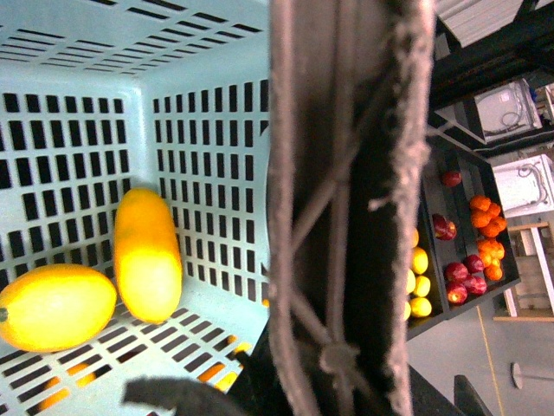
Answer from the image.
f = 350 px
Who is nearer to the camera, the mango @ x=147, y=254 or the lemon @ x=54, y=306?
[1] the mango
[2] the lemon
[2]
